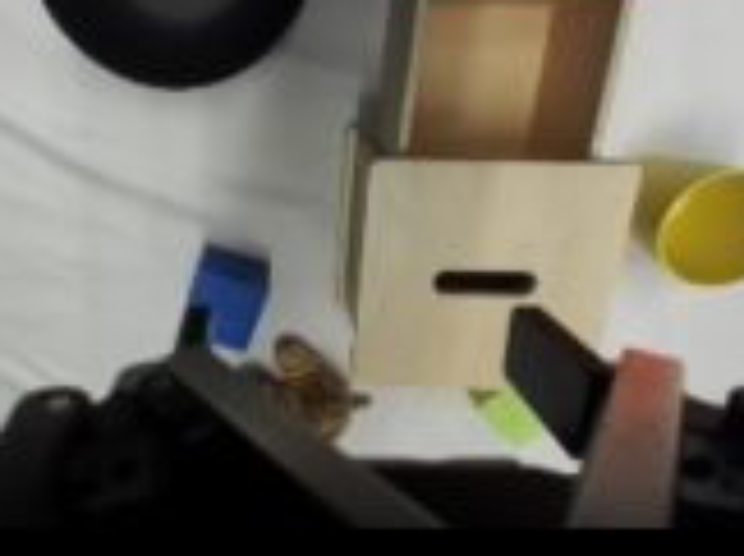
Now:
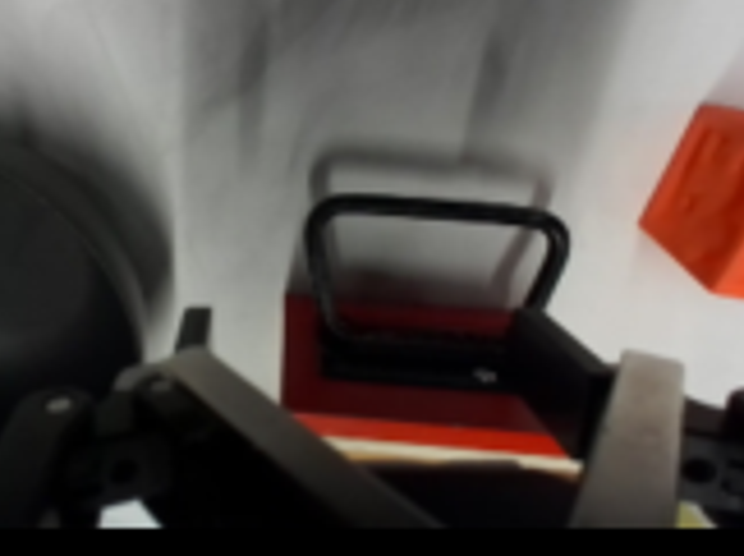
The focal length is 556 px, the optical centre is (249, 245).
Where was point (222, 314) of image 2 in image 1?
out of view
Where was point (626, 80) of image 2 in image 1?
out of view
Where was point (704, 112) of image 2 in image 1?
out of view
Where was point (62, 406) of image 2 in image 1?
on the gripper
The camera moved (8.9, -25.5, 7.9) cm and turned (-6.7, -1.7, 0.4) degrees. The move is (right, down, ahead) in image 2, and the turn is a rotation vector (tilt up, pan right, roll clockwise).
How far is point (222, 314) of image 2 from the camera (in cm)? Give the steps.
Match in image 1: out of view, so can't triangulate
Depth by eye ≈ 28.2 cm
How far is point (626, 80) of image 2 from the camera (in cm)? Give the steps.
Match in image 1: out of view, so can't triangulate
Depth by eye ≈ 21.8 cm
